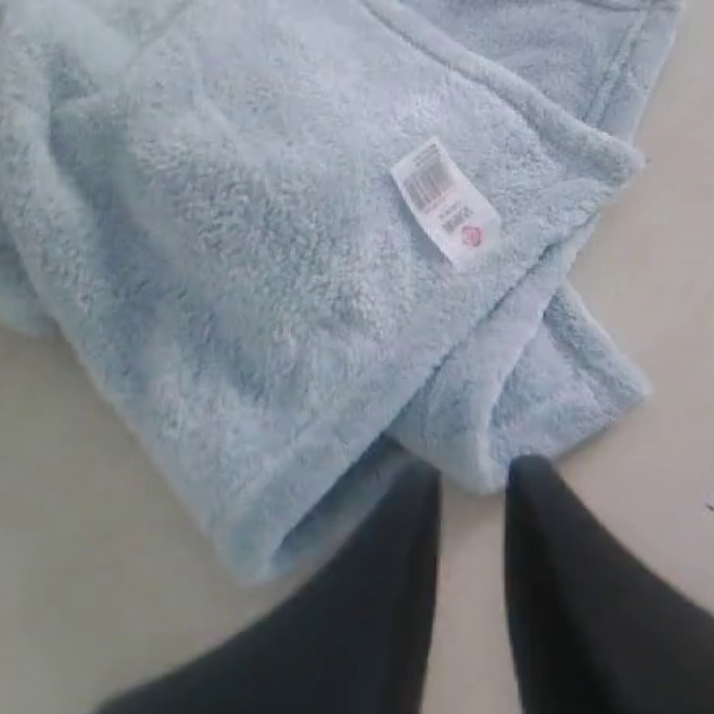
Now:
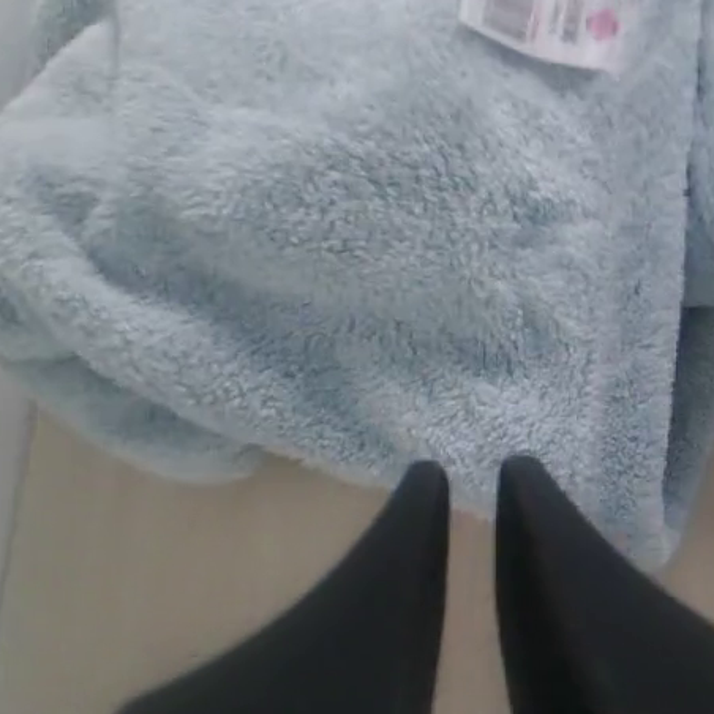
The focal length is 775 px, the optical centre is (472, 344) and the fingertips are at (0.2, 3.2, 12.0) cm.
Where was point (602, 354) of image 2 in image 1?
[316, 427]
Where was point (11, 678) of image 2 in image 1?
out of view
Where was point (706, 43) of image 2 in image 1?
[513, 292]
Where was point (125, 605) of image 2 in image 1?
out of view
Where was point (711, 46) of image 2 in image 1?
[514, 296]
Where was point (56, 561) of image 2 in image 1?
out of view
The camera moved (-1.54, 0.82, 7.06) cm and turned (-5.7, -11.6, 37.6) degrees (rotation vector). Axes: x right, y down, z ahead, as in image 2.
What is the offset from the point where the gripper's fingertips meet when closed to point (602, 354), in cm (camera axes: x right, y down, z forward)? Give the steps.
Same point in image 1: (316, 427)
Lens distortion: small
With the camera's turn undone = (316, 427) rotated by (5.7, 11.6, -37.6) degrees = (522, 381)
Disparity in x = 522 - 602 = -80 px
Pixels from centre = 522 - 472 = 50 px
Depth = (focal length * move right - pixels from centre * move ahead) / disparity = (775 * (-1.54) - 50 * 7.06) / (-80) = (-1193.5 - 353) / (-80) = -1546.5 / (-80) = 19.3 cm
Right of the camera = (x - centre x) * depth / focal length = (602 - 472) * 19.3 / 775 = 3.2 cm
Down from the camera = (y - centre y) * depth / focal length = (354 - 344) * 19.3 / 775 = 0.2 cm
Offset = (right, down, depth) - fingertips = (3.2, 0.2, 19.3) - (0.2, 3.2, 12.0) = (3.0, -3.0, 7.3) cm
Between the fingers? no
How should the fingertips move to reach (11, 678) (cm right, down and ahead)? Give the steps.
Same point in image 1: out of view, so can't triangulate
Depth by eye ~ 29.1 cm
Right of the camera ~ -17.1 cm
Down from the camera ~ 12.4 cm
Offset = (right, down, depth) - fingertips = (-17.1, 12.4, 29.1) - (0.2, 3.2, 12.0) = (-17.3, 9.2, 17.1) cm
Between the fingers? no
